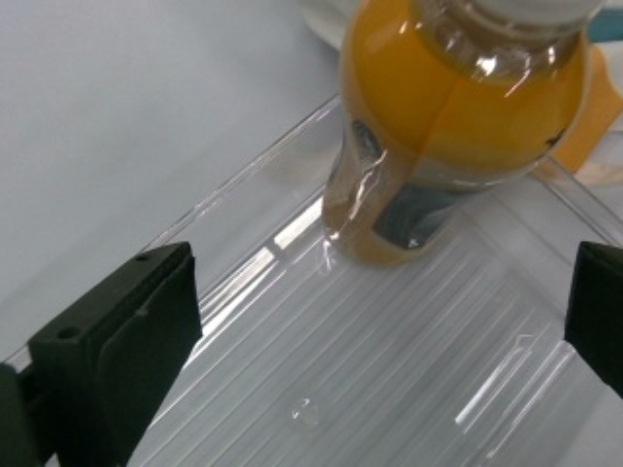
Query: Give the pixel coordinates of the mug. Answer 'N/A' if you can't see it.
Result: N/A
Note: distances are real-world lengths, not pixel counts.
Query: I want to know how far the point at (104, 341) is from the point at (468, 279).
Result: 7.3 inches
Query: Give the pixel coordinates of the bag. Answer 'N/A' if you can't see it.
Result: N/A
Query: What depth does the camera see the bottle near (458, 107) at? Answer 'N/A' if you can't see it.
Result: 3.2 inches
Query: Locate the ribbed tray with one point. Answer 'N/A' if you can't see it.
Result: (396, 380)
